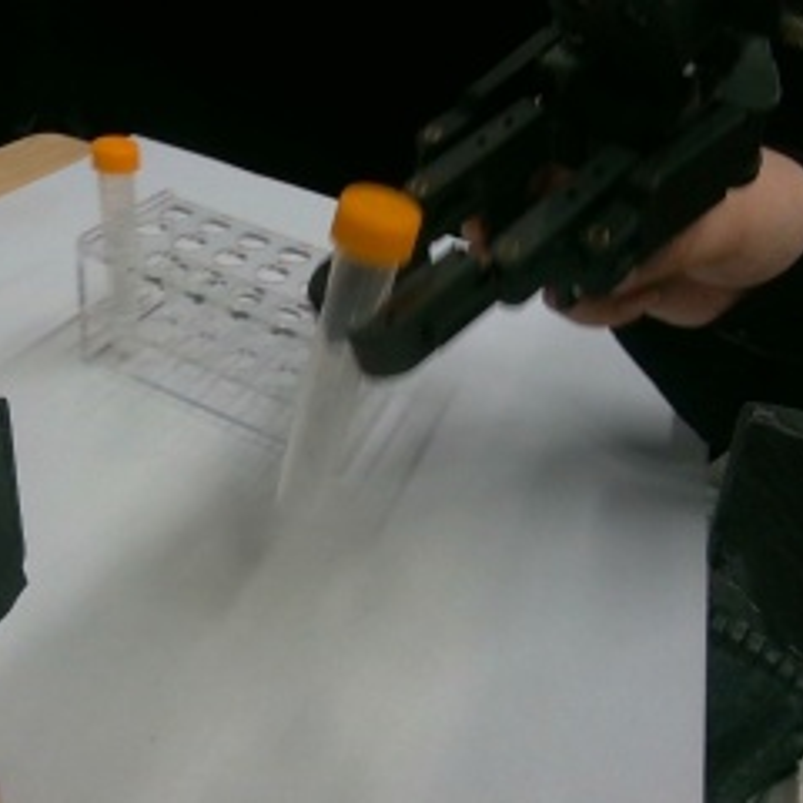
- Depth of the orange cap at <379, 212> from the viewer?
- 0.175 meters
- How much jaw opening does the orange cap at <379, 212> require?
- 0.020 meters
